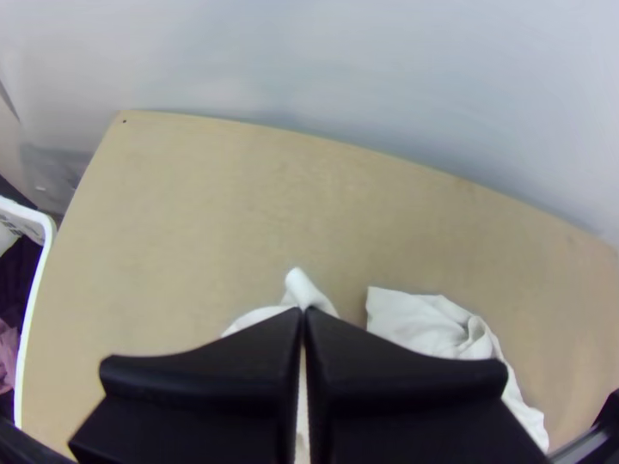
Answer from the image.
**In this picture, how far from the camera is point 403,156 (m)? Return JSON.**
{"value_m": 0.464}

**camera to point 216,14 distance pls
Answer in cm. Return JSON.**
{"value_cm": 27.2}

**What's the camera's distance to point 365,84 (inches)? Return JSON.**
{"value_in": 14.0}

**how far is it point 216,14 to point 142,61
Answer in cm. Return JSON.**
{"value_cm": 14.5}

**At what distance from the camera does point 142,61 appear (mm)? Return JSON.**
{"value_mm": 330}

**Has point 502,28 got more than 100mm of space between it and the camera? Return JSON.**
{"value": true}

